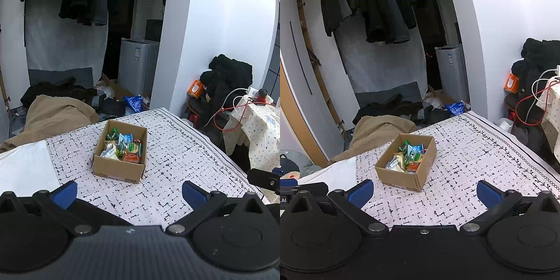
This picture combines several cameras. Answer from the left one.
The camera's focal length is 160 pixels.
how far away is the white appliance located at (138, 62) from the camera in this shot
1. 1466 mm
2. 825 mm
1
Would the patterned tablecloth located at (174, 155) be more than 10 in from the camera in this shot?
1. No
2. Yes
2
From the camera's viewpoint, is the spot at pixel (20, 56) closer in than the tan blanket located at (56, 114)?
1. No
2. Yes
1
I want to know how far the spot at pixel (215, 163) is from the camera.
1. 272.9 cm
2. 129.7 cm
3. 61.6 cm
3
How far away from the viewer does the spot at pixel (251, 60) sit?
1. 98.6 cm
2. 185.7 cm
1
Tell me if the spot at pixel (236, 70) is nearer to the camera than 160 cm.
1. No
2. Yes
2
